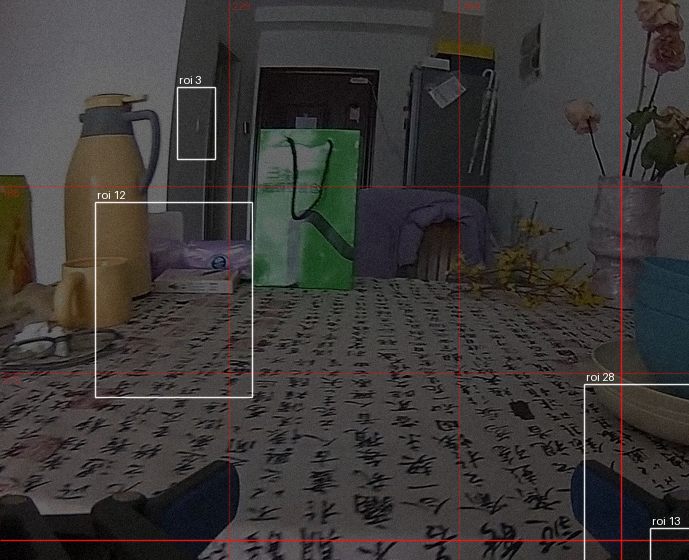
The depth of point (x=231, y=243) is 0.9 metres.
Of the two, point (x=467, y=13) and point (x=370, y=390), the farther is point (x=467, y=13).
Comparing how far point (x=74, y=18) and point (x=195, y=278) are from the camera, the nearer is point (x=195, y=278).
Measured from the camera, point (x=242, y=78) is 4.5 metres away.
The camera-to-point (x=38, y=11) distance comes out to 2.8 metres.
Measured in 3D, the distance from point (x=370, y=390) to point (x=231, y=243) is 0.6 metres.
